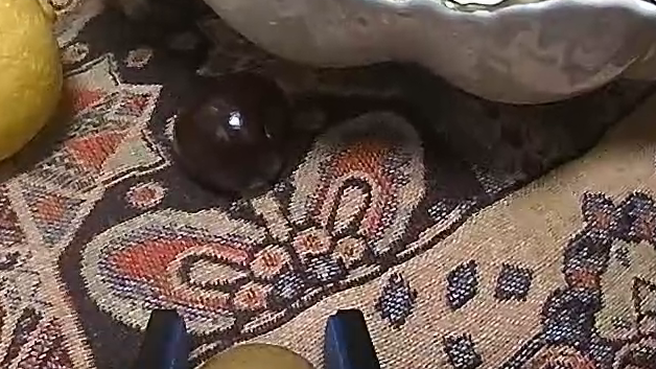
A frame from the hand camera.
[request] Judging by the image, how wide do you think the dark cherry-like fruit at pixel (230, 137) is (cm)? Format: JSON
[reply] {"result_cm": 2.7}
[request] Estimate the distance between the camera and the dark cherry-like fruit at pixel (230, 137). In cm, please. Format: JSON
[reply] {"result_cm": 14.3}
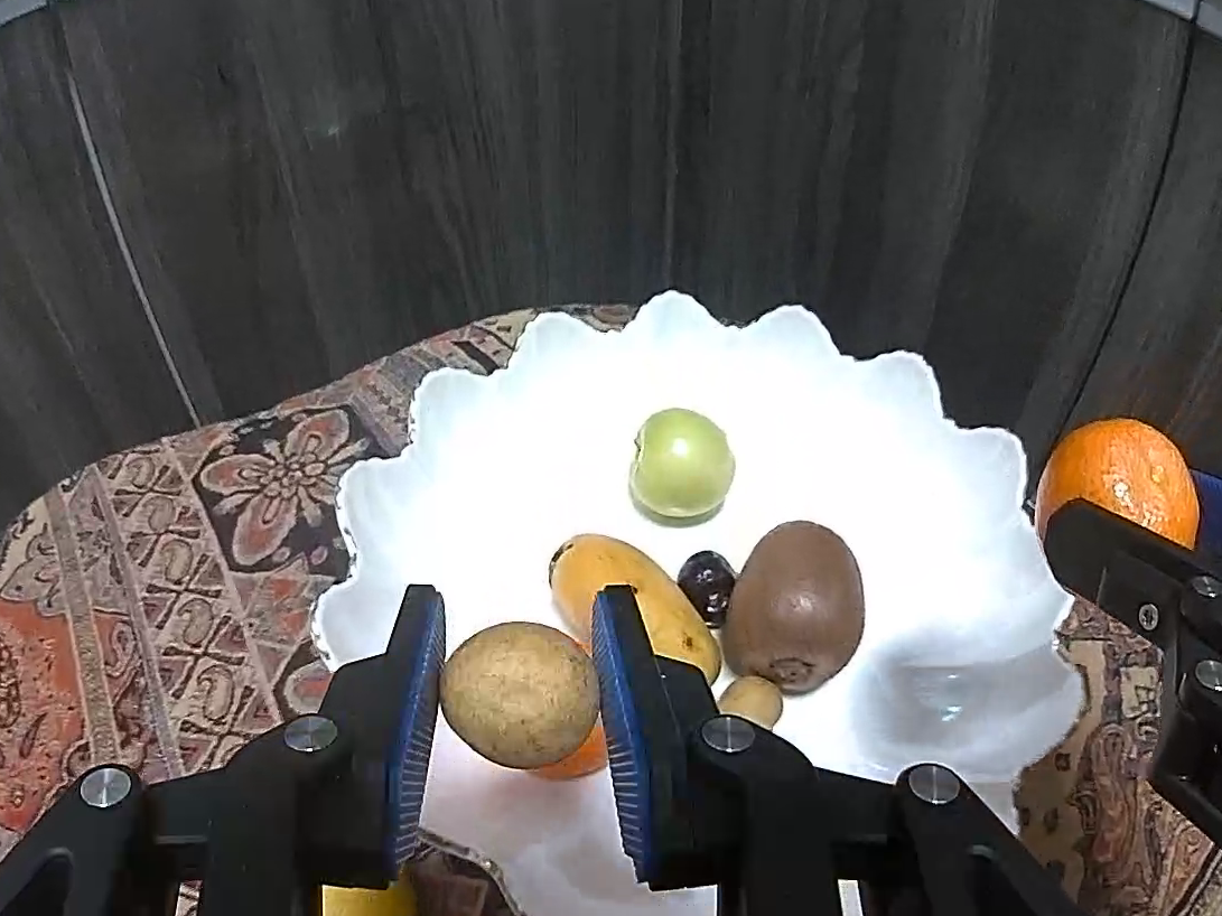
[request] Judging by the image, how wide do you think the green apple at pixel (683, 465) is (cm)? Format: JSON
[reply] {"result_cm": 4.4}
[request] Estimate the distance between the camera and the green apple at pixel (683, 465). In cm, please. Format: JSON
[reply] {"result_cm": 28.5}
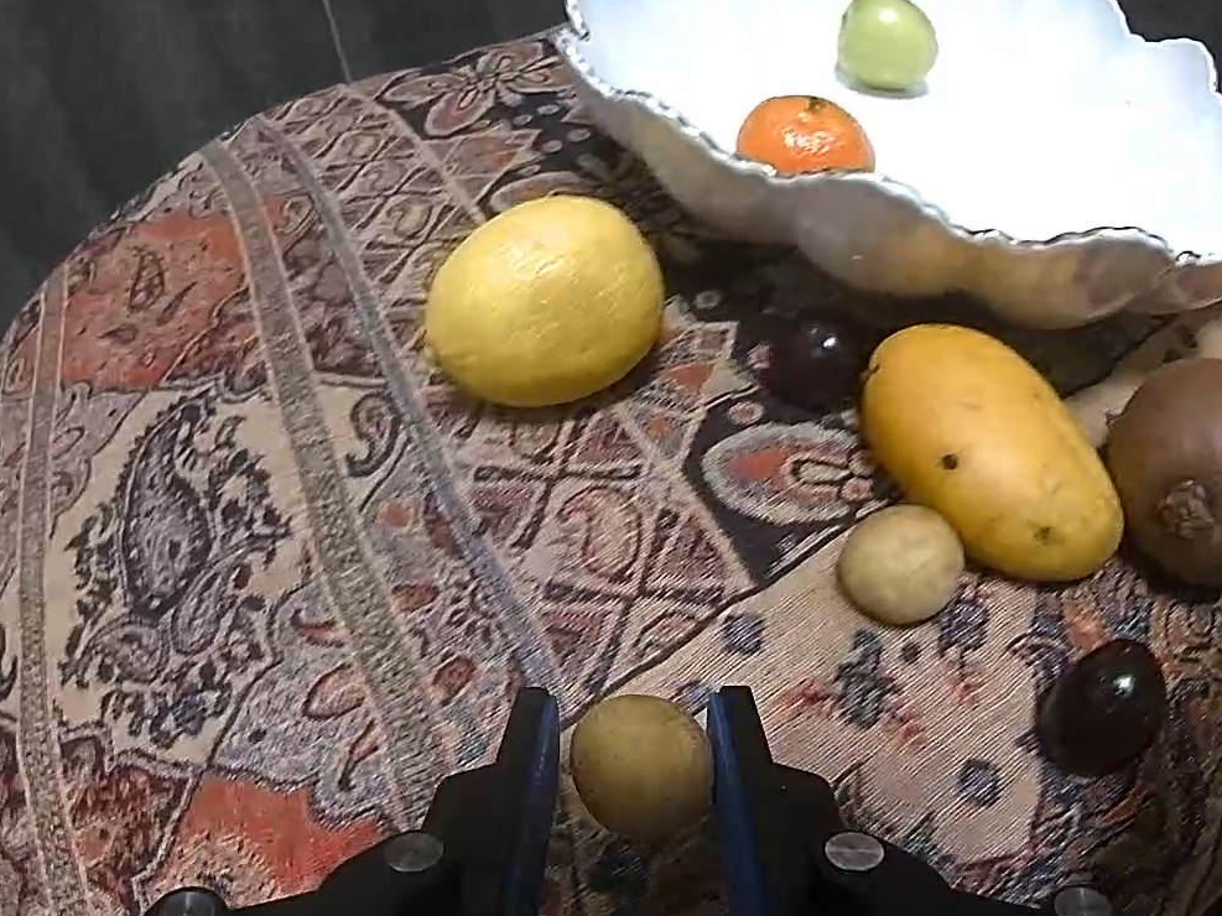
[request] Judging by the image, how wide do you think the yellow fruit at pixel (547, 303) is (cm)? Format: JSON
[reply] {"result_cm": 6.1}
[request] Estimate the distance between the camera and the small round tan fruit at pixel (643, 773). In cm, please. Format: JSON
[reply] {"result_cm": 10.4}
